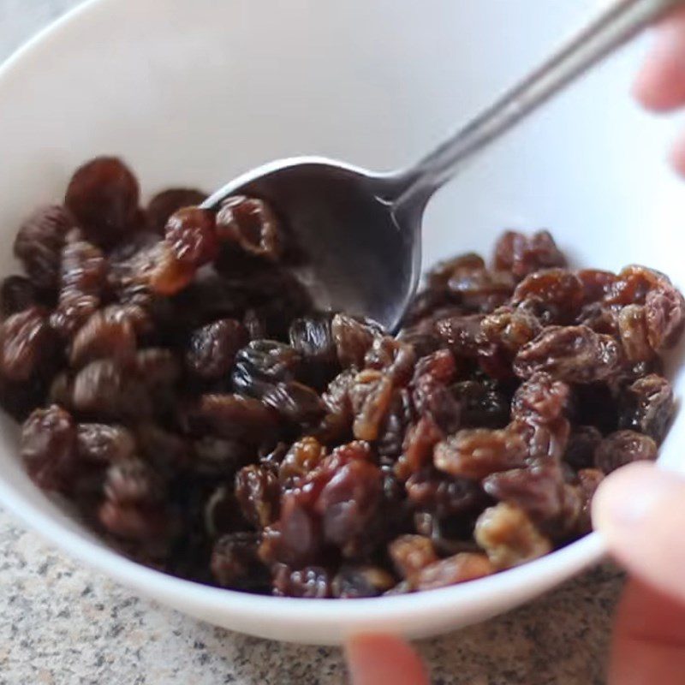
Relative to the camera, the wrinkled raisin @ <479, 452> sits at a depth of 0.23 m.
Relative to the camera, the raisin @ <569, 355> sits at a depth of 0.25 m.
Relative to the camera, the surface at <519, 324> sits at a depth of 0.25 m.
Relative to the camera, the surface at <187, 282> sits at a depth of 0.26 m.
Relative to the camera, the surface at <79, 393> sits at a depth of 0.24 m.
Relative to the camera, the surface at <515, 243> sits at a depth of 0.29 m.
